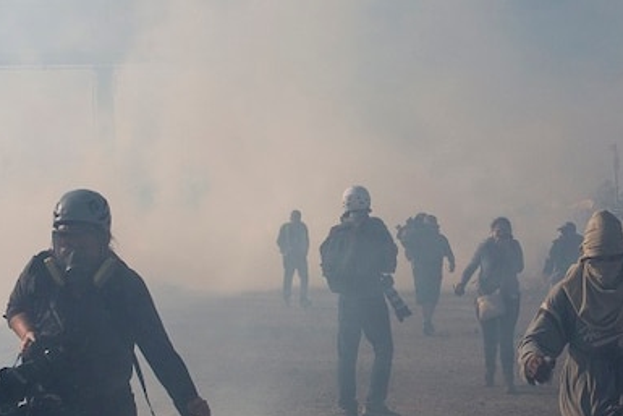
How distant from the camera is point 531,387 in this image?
1307 cm

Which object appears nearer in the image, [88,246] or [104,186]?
[88,246]

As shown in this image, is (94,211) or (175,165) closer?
(94,211)

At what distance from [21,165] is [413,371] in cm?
3067

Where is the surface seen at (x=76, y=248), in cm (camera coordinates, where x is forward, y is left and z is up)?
(528, 99, -18)

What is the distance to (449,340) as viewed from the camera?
745 inches

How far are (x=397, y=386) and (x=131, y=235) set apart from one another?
3088cm

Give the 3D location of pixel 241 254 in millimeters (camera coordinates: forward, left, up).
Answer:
(42076, 2363, -1626)

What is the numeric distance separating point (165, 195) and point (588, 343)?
40.4m

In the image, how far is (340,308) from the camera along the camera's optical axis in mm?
10830

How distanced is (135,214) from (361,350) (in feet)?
91.2

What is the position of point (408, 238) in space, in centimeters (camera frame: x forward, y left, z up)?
(1790, -143, -45)

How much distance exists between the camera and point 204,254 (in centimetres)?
4184

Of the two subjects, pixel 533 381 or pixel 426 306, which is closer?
pixel 533 381

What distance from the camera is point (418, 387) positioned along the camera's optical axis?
43.6ft

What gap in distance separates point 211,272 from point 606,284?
1337 inches

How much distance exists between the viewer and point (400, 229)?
1967 centimetres

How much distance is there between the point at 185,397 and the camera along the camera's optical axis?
5.31 metres

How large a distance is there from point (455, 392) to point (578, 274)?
23.3ft

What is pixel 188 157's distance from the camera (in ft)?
153

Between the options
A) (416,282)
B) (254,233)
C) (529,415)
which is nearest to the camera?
(529,415)

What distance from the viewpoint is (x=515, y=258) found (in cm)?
1275

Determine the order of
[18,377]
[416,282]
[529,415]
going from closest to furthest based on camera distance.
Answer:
[18,377] → [529,415] → [416,282]
